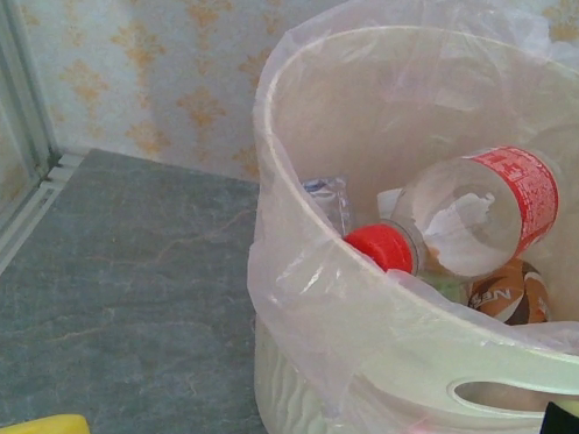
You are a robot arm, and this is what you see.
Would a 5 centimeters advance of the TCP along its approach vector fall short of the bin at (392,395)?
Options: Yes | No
Yes
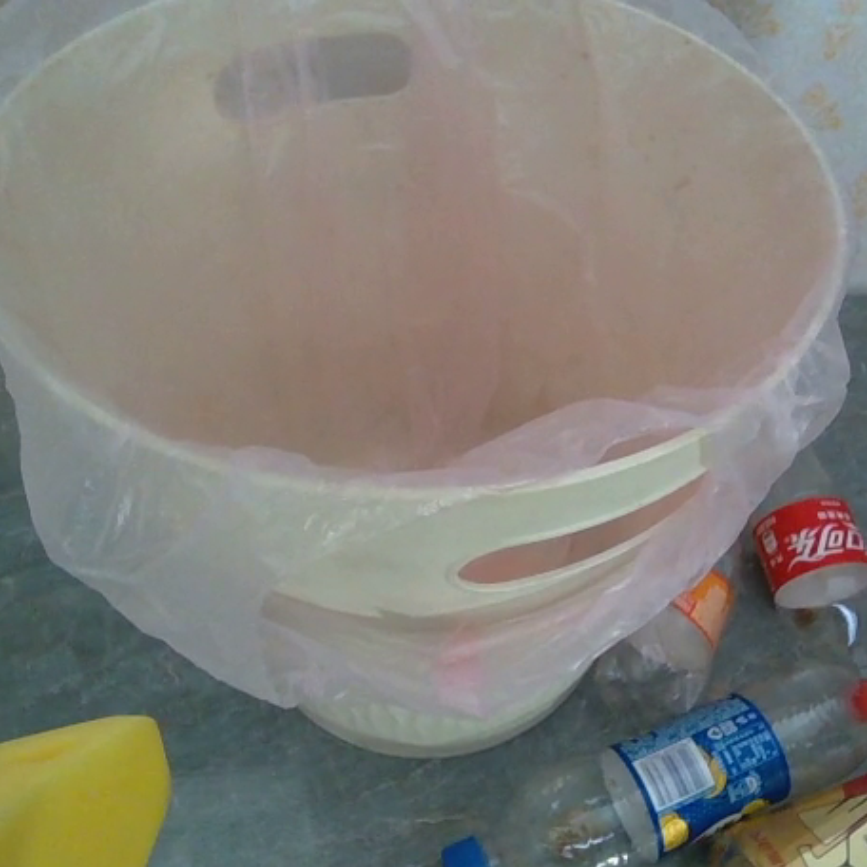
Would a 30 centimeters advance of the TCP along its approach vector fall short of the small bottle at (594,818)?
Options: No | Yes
No
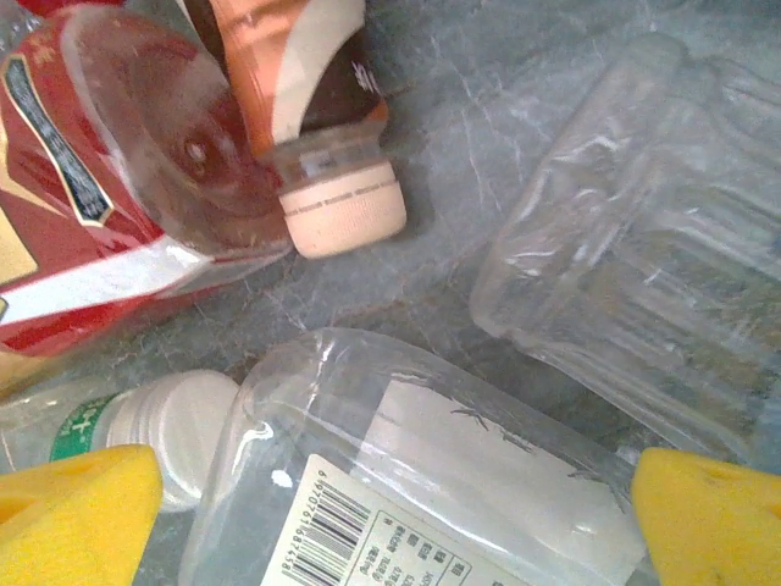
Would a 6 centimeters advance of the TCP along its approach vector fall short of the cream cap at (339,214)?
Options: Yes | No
No
